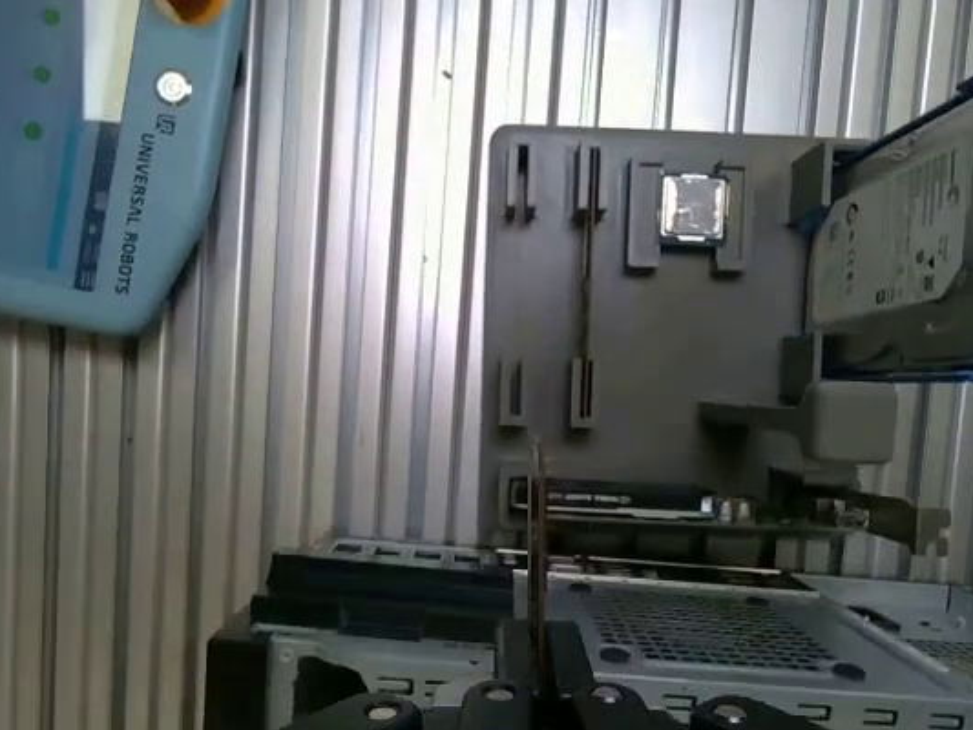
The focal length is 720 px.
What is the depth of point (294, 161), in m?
0.380
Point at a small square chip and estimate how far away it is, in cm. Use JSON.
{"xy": [692, 207], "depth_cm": 36.7}
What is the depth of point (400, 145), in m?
0.381
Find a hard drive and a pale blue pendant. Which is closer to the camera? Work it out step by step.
Hard drive: pixel (913, 230), depth ≈ 29.1 cm
Pale blue pendant: pixel (46, 165), depth ≈ 34.8 cm
Compare the depths: 29.1 < 34.8
Closer: hard drive
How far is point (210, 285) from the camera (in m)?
0.385
